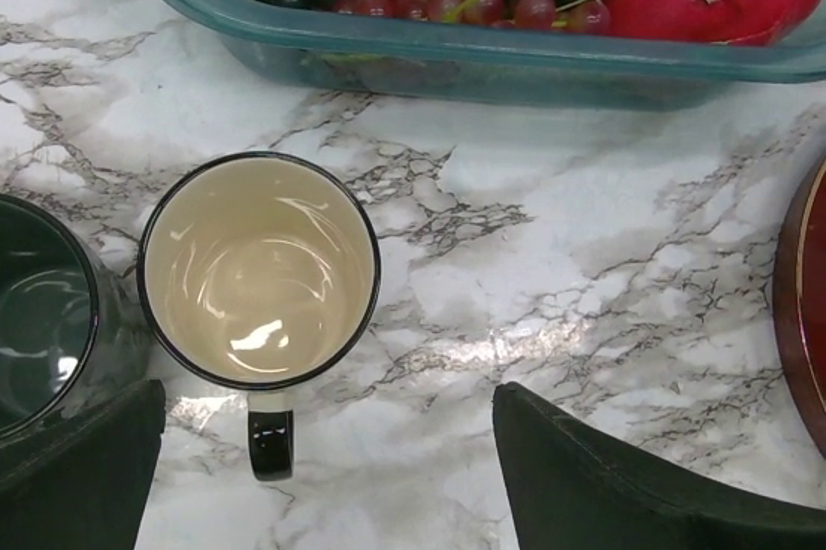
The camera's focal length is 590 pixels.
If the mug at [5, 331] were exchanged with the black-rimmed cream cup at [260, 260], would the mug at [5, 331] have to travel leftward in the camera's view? No.
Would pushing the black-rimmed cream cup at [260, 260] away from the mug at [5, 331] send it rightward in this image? Yes.
